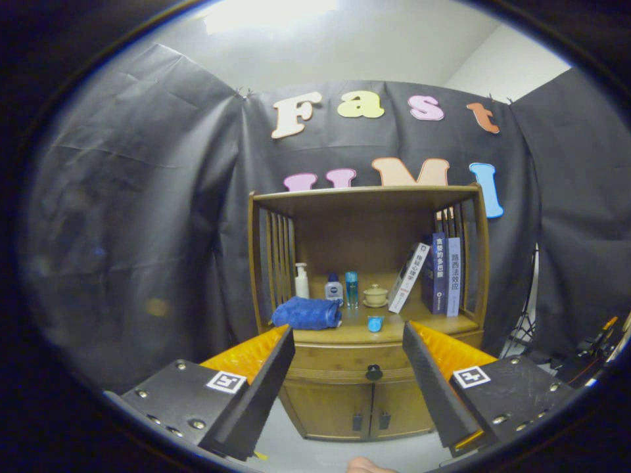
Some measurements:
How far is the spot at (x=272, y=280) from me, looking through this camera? 22.1 inches
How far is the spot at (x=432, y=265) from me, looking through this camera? 21.2 inches
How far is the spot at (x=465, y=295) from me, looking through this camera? 17.8 inches
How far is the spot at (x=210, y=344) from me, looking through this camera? 27.9 inches
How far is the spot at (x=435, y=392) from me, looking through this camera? 2.3 inches
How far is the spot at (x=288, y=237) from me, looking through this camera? 29.1 inches
